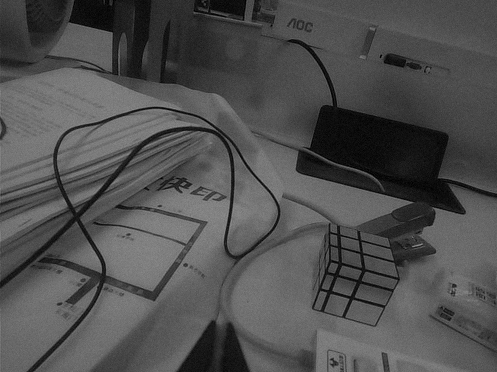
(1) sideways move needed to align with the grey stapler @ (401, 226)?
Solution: right 16.1 cm
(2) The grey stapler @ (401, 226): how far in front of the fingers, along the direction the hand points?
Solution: 24.3 cm
